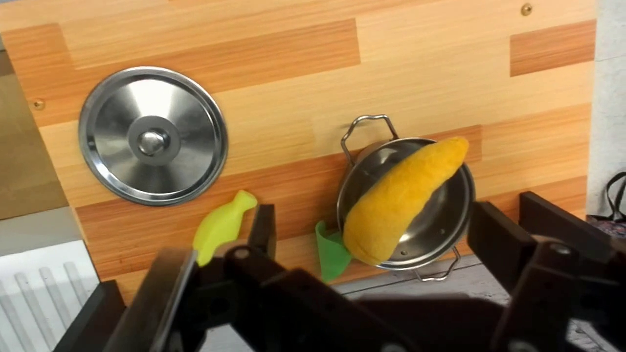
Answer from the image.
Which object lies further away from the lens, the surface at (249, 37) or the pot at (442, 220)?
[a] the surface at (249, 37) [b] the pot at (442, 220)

[b]

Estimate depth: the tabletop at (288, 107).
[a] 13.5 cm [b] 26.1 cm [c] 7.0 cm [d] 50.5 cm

[b]

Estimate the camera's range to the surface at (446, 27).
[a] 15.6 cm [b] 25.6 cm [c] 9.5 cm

[b]

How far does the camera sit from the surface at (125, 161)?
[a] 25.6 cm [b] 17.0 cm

[a]

